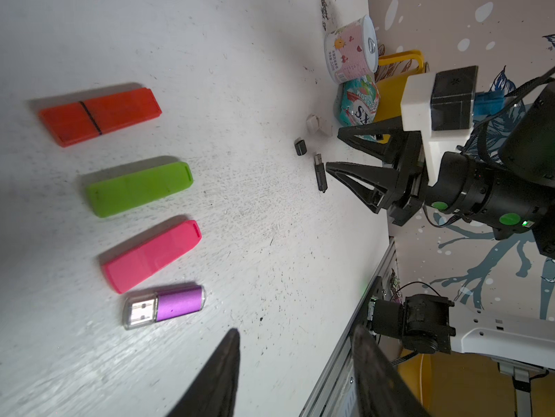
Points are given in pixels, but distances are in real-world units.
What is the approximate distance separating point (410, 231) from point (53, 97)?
30.36 inches

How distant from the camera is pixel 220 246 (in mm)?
199

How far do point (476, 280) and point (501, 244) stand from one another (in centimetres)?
11.9

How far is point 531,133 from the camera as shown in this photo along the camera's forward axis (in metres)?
0.174

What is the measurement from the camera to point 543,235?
0.664ft

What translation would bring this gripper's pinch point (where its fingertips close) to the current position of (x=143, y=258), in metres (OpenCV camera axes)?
(-0.086, -0.021, 0.049)

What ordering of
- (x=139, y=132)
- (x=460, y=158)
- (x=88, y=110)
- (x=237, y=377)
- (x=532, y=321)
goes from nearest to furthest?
(x=237, y=377) → (x=88, y=110) → (x=139, y=132) → (x=460, y=158) → (x=532, y=321)

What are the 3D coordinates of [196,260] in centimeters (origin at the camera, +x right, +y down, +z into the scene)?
(-5.9, 3.6, 18.2)

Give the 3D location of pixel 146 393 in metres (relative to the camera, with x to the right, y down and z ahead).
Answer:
(-0.080, 0.107, 0.154)

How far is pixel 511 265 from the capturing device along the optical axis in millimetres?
548

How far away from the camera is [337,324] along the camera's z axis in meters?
0.376

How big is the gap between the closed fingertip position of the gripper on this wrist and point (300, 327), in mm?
214

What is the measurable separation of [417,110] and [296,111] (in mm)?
158

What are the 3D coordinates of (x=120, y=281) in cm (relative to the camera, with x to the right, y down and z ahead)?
(-8.5, 3.7, 13.7)

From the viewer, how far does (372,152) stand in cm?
28.2

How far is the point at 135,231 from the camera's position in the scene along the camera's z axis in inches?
5.90

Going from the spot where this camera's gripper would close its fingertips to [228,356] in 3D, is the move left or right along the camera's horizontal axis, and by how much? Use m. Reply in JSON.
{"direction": "left", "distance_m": 0.024}

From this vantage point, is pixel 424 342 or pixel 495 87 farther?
pixel 495 87

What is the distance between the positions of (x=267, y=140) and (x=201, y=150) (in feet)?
0.272

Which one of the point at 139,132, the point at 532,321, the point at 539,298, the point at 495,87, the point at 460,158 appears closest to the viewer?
the point at 139,132

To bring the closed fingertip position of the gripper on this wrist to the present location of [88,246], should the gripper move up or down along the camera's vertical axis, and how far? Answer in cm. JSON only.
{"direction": "up", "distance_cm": 3.0}

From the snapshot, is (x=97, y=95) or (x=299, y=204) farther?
(x=299, y=204)

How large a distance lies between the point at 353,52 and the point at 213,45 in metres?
0.236

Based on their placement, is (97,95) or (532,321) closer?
(97,95)

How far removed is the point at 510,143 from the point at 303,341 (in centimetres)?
29.2

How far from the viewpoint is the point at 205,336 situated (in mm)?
186

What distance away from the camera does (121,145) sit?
5.70 inches
